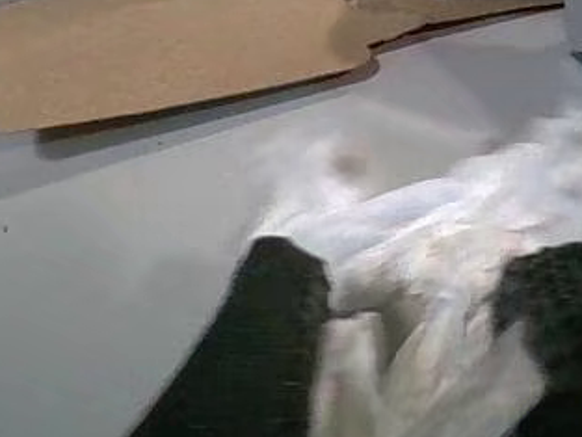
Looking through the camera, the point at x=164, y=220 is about 0.131 m away.
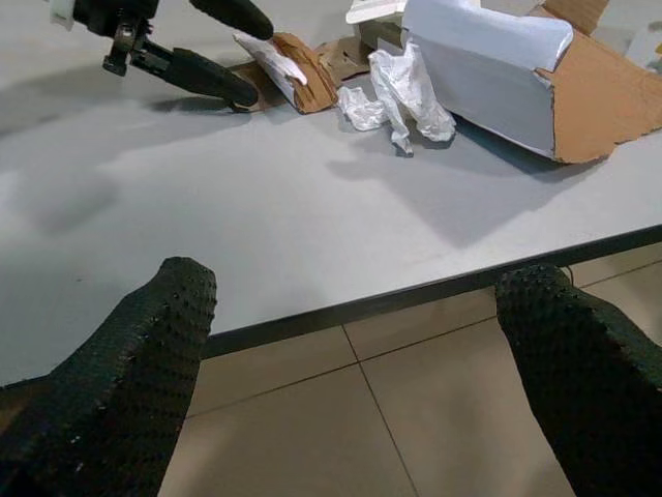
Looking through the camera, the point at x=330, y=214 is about 0.208 m away.
